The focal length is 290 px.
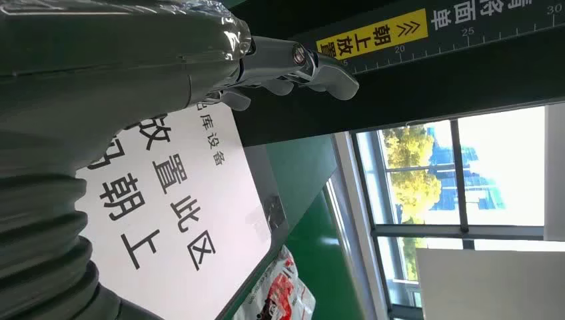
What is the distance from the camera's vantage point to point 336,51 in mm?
258

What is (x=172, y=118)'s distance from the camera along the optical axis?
0.262 metres

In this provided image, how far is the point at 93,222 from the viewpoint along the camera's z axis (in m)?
0.192
